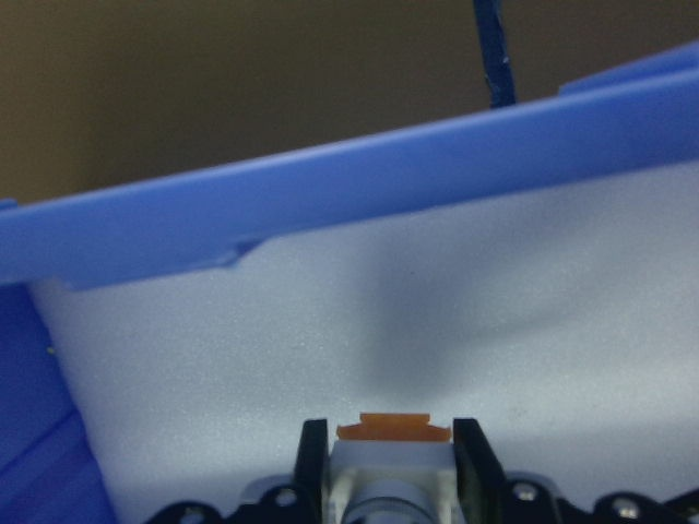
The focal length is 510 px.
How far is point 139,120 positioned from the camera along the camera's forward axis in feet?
0.702

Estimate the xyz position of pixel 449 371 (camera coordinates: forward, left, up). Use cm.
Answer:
(21.8, -4.1, -4.8)

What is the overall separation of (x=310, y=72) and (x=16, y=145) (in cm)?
13.6

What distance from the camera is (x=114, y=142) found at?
218mm

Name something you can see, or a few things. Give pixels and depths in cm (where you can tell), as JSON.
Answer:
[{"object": "button", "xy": [393, 428], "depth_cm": 15.9}, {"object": "blue bin", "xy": [327, 218]}]

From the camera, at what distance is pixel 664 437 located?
21.3cm

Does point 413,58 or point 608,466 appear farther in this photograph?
point 608,466

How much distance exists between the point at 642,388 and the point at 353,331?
0.123m

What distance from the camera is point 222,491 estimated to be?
0.797 feet

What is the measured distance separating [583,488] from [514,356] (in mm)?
70

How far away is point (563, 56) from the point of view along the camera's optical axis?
0.191 metres

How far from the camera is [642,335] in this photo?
0.671 ft

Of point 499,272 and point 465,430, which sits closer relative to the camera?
point 465,430

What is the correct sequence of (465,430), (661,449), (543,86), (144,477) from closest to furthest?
(465,430), (543,86), (661,449), (144,477)

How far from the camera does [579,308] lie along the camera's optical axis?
0.672ft

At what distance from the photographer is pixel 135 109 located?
213 mm

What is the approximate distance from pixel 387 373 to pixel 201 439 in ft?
0.307

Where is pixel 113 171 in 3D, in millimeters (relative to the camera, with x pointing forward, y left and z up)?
(221, 105, 39)
